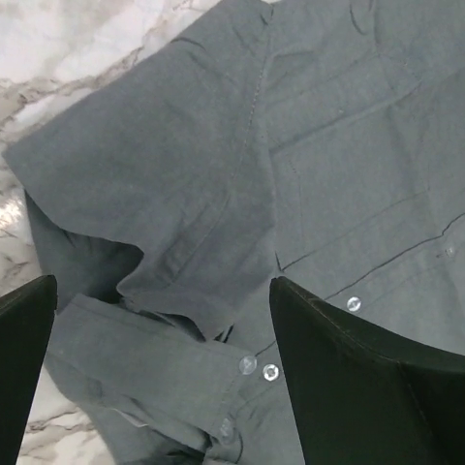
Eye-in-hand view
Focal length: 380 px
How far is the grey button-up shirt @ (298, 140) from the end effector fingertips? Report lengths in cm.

It measures 15.8 cm.

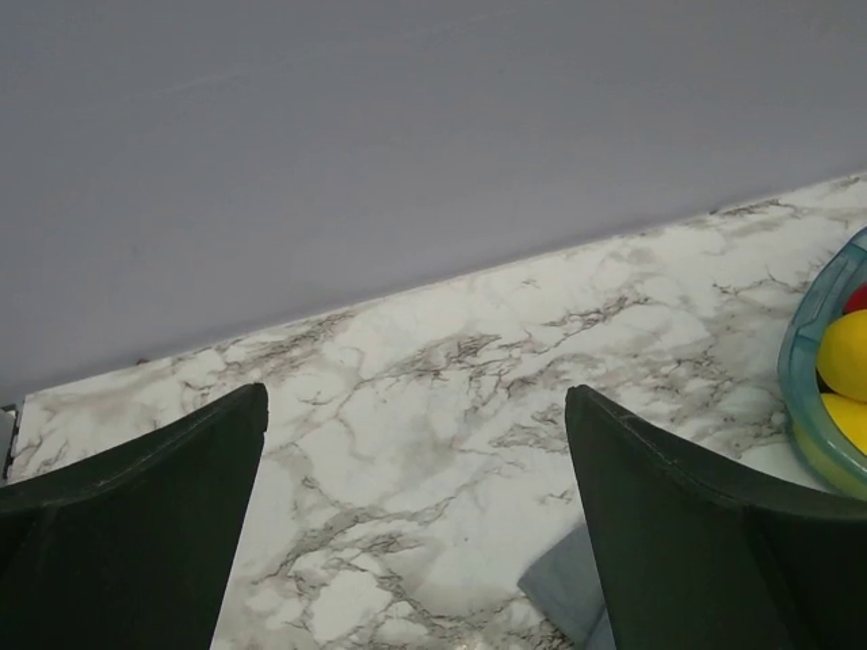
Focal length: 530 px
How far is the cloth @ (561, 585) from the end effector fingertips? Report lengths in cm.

It measures 27.4 cm.

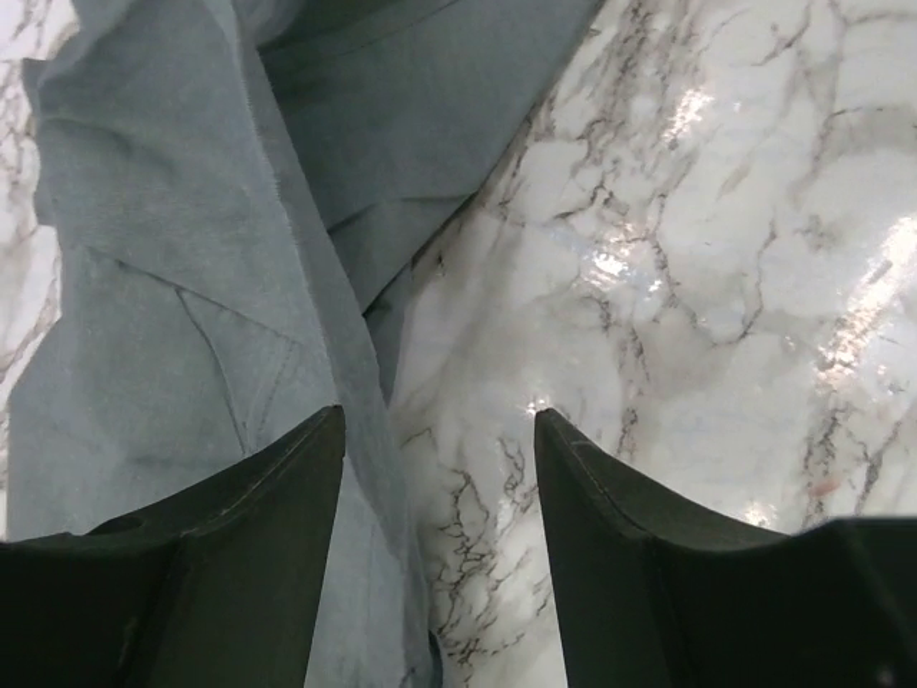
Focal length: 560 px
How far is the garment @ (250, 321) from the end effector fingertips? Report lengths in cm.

It measures 10.1 cm.

